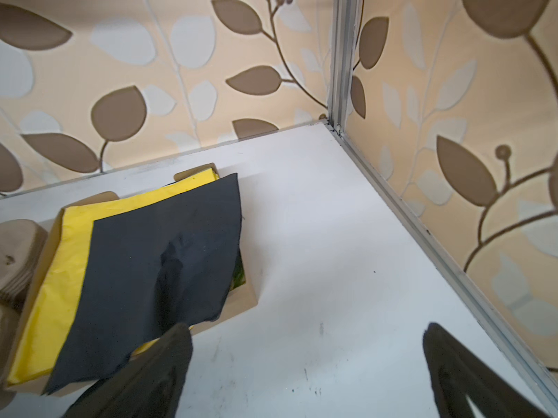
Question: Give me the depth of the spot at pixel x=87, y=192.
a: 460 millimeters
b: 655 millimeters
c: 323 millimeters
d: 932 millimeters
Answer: a

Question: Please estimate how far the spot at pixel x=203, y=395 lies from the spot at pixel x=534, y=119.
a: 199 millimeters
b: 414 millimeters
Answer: b

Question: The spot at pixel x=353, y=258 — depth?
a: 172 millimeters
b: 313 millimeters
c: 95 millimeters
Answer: b

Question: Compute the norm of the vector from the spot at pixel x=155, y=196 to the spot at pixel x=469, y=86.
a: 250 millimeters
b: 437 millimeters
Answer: b

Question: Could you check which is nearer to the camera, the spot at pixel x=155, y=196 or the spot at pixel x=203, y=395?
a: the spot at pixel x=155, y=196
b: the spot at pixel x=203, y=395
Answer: b

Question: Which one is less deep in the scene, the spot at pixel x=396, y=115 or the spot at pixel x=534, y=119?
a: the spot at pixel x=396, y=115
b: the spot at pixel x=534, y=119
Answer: b

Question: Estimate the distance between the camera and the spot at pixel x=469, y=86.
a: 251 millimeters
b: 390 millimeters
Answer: a

